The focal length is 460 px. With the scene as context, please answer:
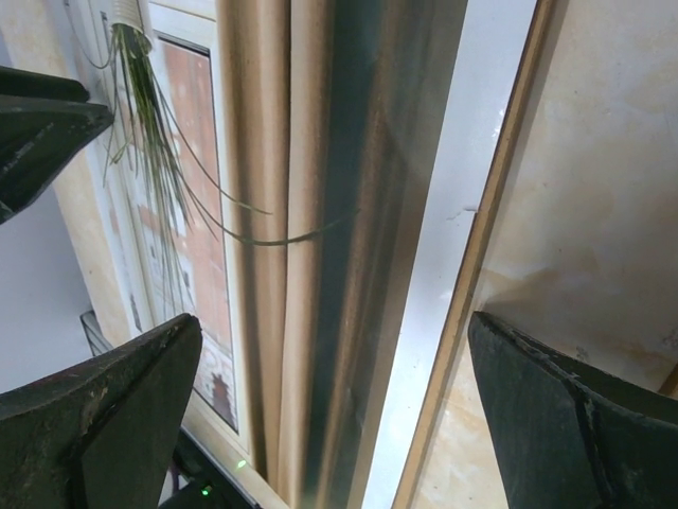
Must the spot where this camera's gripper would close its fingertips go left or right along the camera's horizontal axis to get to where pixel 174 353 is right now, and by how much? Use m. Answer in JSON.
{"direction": "left", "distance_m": 0.043}

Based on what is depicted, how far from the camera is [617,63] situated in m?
0.096

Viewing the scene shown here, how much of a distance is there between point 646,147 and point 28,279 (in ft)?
2.017

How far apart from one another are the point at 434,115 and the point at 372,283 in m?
0.069

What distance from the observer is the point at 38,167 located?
254 millimetres

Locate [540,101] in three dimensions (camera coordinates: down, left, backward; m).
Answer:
(-0.037, -0.049, -0.110)

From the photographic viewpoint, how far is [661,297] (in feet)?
0.350

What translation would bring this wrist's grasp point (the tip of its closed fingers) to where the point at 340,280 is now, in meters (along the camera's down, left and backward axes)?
(-0.011, -0.002, -0.039)

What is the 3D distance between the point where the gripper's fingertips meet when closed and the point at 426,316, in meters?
0.034

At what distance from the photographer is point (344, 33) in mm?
141

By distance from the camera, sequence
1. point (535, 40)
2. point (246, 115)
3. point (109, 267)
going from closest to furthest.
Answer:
point (535, 40), point (246, 115), point (109, 267)

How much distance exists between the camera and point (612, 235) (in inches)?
4.32

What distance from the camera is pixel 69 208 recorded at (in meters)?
0.450

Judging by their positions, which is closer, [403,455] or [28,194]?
[403,455]

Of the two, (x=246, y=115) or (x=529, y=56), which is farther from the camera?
(x=246, y=115)

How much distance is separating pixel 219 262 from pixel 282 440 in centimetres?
12.0

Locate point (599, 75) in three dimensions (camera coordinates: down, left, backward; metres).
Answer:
(-0.039, -0.057, -0.099)

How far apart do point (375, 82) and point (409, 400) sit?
0.399 ft

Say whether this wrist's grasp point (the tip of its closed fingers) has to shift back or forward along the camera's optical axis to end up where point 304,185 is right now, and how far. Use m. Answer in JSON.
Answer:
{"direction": "forward", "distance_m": 0.032}

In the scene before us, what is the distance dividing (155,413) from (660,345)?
0.126 metres

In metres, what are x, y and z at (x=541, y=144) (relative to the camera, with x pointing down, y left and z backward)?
(-0.027, -0.051, -0.114)

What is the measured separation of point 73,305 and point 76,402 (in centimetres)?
59.0

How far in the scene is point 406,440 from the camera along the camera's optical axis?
197mm

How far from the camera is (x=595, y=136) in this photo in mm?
104

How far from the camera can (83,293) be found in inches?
23.32

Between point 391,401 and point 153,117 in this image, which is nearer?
point 391,401

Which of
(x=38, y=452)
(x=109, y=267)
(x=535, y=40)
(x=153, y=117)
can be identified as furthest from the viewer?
(x=109, y=267)
